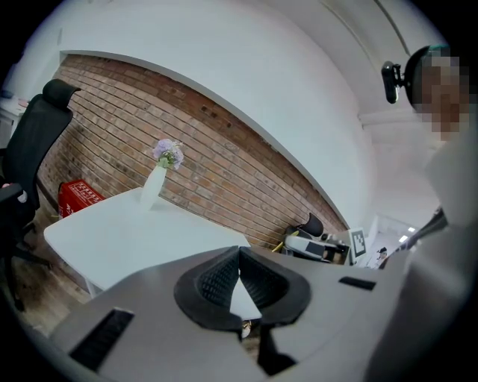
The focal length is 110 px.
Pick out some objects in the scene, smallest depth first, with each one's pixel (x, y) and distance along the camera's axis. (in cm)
- purple flower bouquet: [168, 154], 38.9 cm
- white vase: [153, 185], 42.8 cm
- black office chair: [314, 227], 88.9 cm

